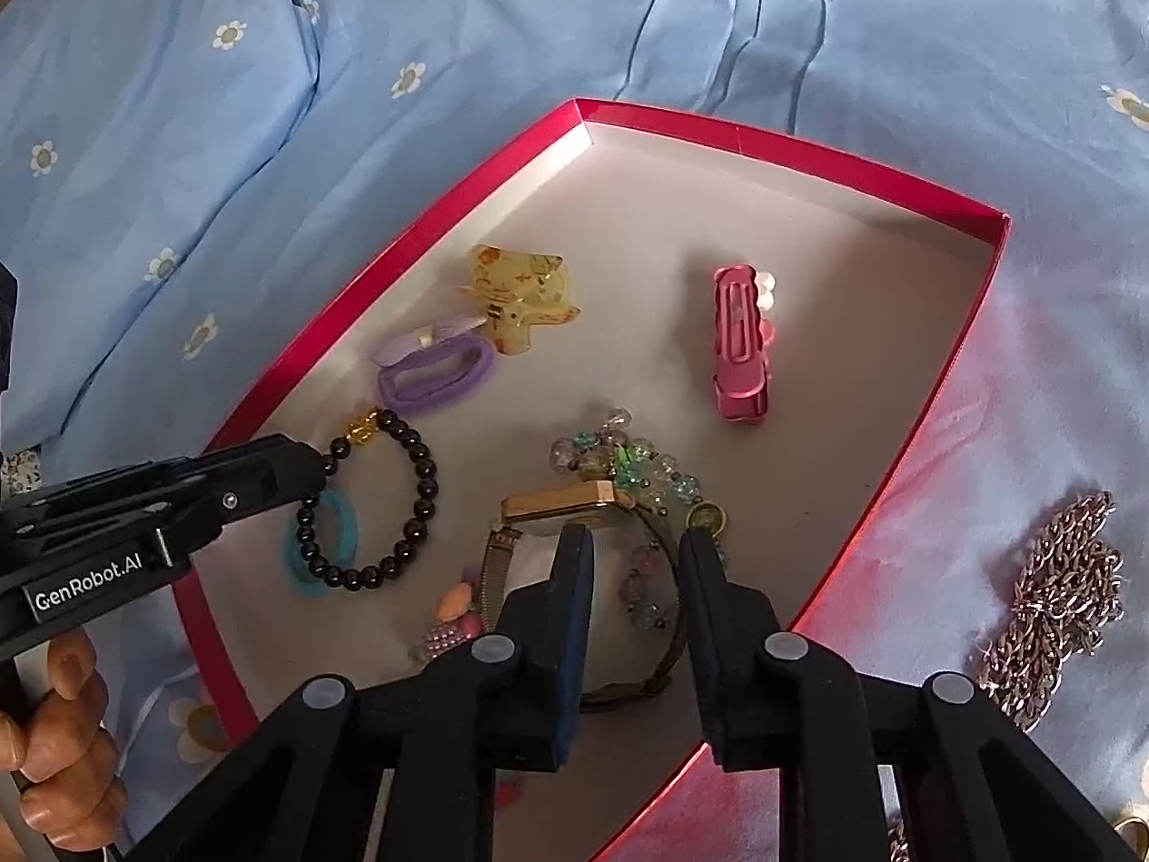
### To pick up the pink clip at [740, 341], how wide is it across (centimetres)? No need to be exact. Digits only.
2

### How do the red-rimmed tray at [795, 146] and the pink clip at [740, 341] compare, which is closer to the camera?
pink clip

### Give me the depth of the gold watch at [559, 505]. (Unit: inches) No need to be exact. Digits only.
6

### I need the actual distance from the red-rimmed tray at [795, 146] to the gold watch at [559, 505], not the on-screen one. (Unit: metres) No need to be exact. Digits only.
0.16

